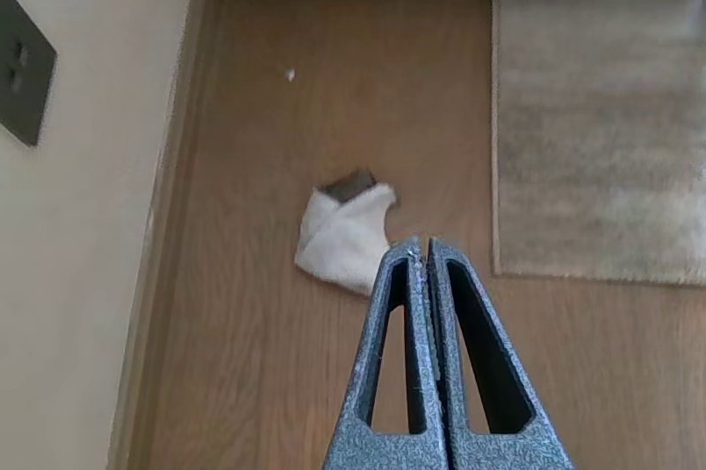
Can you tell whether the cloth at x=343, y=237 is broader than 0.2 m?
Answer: No.
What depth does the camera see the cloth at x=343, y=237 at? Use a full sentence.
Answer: From the lens, the cloth at x=343, y=237 is about 0.690 m away.
